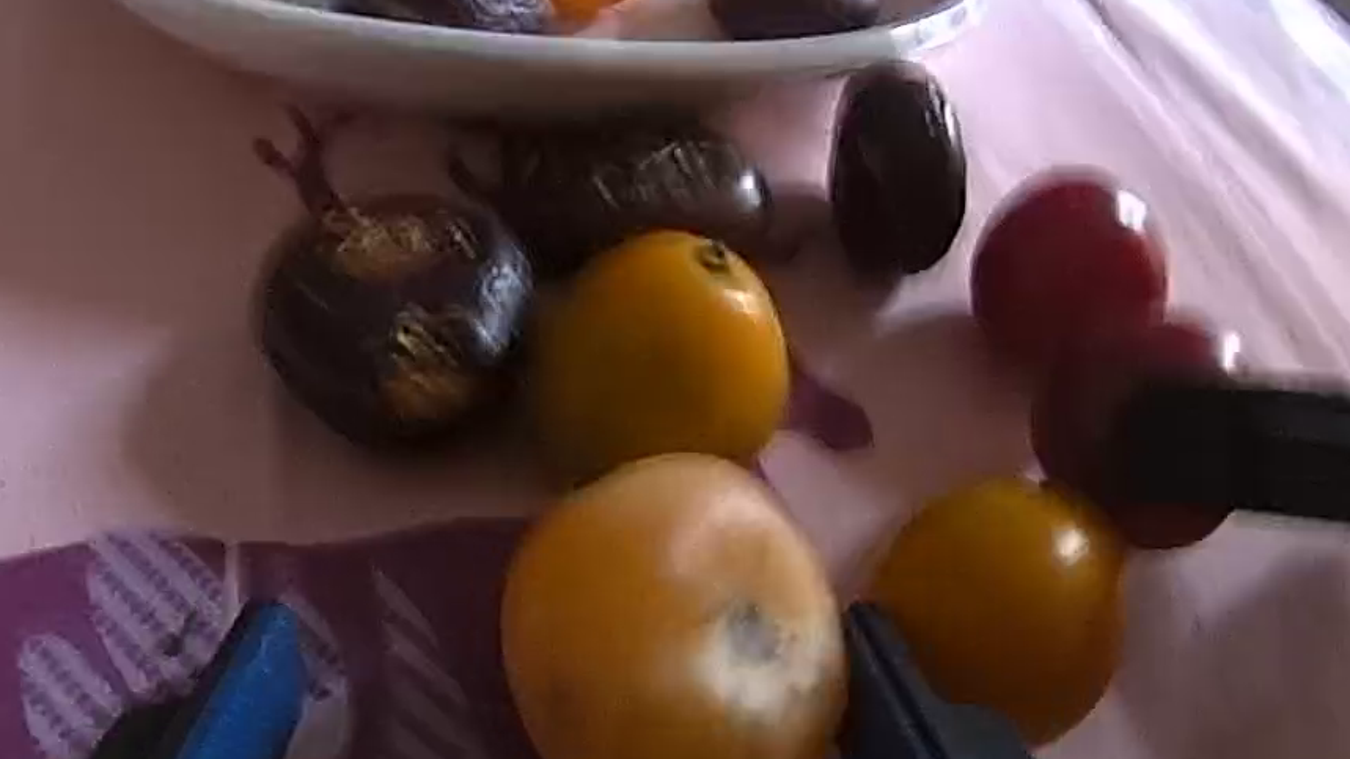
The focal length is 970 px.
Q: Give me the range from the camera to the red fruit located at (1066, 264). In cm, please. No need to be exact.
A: 15cm
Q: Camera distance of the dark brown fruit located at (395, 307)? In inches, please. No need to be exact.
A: 5in
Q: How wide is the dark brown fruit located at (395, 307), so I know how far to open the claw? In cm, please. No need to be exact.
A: 4cm
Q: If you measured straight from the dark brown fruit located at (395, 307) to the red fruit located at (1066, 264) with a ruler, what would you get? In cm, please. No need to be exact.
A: 12cm
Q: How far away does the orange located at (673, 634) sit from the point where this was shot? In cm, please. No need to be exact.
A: 9cm
